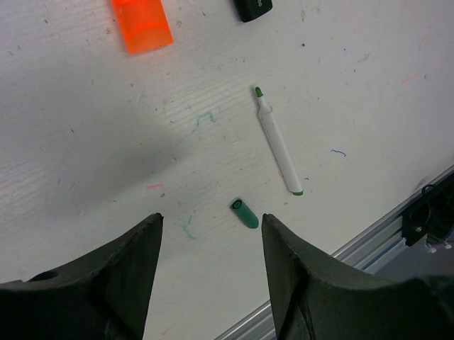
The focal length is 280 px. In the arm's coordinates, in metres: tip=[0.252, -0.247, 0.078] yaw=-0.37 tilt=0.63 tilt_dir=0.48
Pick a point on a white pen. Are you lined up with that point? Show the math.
White pen: pixel (270, 125)
Where the gripper would land if it went straight down: (178, 173)
Error right in the picture ≈ 0.074 m
Error up in the picture ≈ 0.032 m
Picture right, in the arm's axes = (cos(yaw), sin(yaw)) = (cos(-0.37), sin(-0.37)) = (0.932, -0.362)
Picture up, in the arm's axes = (-sin(yaw), cos(yaw)) = (0.362, 0.932)
Move = error right * picture right + error up * picture up = 0.074 * (0.932, -0.362) + 0.032 * (0.362, 0.932) = (0.081, 0.003) m
Target = tip + move = (0.252, -0.247) + (0.081, 0.003) = (0.333, -0.244) m
Distance to move = sqrt(0.081^2 + 0.003^2) = 0.081 m
Lined up (within 0.02 m)? 0.081 >= 0.02, so no
